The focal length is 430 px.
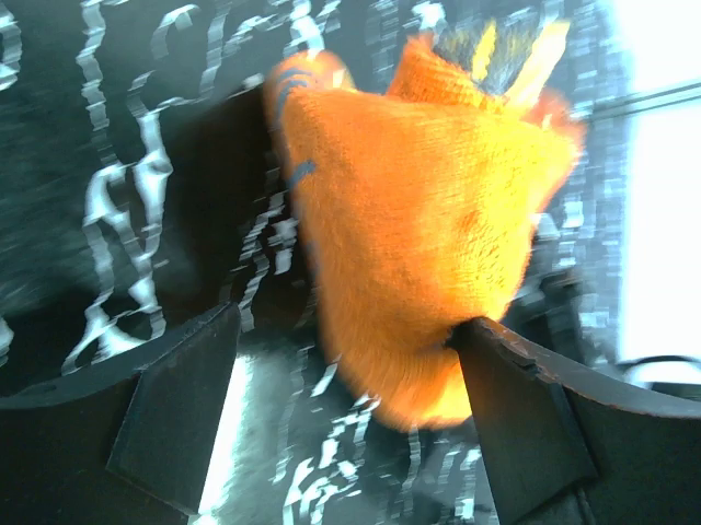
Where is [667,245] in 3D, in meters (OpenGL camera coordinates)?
(0.525, 0.035, -0.703)

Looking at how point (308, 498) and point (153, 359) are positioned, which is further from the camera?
point (308, 498)

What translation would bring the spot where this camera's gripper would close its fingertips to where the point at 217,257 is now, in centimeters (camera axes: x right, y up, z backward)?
(-5.7, 2.3, -3.7)

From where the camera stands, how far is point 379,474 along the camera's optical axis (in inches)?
10.20

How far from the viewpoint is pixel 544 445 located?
0.08 meters

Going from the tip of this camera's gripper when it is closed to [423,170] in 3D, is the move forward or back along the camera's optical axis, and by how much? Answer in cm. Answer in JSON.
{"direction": "back", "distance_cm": 2.0}

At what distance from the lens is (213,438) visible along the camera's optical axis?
12.5cm

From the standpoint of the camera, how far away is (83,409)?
0.213ft

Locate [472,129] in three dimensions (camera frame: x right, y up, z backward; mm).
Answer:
(36, 41, -128)

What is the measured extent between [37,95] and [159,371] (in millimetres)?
115

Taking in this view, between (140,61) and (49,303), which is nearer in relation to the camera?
(49,303)

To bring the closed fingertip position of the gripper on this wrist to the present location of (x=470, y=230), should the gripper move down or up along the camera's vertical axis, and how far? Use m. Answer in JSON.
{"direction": "up", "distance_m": 0.030}

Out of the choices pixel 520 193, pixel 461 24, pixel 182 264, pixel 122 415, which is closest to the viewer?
pixel 122 415

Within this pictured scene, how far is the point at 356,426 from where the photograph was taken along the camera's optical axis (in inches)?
9.68

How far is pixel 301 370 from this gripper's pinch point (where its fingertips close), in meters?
0.08

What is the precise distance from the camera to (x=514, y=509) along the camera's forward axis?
0.327ft

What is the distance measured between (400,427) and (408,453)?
0.068 feet

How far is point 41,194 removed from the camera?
142mm

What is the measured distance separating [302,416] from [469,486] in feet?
0.63

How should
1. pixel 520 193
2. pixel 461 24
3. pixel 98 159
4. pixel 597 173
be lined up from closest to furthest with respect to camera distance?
pixel 520 193
pixel 98 159
pixel 461 24
pixel 597 173

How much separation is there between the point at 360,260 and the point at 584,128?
548 mm

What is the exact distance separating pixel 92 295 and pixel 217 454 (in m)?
0.09

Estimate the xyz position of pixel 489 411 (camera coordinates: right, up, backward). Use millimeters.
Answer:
(38, -40, -117)

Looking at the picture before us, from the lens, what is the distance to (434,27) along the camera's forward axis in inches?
12.24

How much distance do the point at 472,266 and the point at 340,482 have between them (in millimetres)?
164

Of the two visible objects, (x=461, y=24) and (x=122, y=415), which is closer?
(x=122, y=415)

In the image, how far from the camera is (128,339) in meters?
0.16
